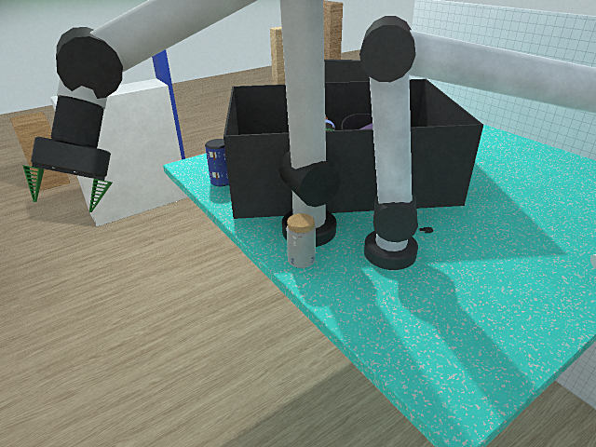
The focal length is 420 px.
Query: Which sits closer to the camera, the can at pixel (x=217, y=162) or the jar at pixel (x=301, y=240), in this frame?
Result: The jar
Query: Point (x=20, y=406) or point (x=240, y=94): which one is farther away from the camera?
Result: Point (x=20, y=406)
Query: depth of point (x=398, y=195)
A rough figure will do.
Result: 808 millimetres
